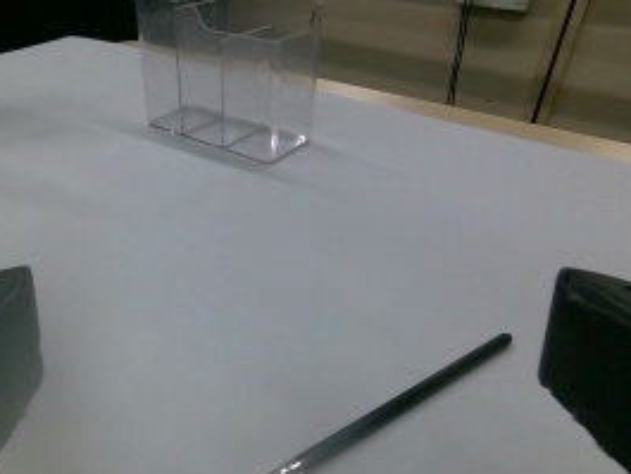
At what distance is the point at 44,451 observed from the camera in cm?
16.8

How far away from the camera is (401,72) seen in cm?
155.8

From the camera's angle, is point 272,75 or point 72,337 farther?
point 272,75

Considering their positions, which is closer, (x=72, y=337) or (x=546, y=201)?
(x=72, y=337)

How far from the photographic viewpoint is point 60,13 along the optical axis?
96.6 centimetres

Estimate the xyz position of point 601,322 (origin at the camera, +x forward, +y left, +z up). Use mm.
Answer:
(83, -42, -13)

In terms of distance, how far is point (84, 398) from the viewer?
0.616 ft

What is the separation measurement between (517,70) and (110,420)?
1473 mm

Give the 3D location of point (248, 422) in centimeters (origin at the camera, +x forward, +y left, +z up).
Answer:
(18.8, 2.5, -6.9)

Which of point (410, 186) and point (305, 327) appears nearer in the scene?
point (305, 327)

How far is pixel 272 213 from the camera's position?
31.4 centimetres

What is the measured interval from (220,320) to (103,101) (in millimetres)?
317

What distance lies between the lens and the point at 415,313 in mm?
249

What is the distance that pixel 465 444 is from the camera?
191 millimetres

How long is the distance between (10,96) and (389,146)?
0.35m

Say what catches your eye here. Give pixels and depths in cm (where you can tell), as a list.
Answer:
- clear box (229, 70)
- thin brush (370, 422): 19.3 cm

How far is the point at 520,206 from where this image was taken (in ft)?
1.13

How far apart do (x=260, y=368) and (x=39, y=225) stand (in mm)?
168
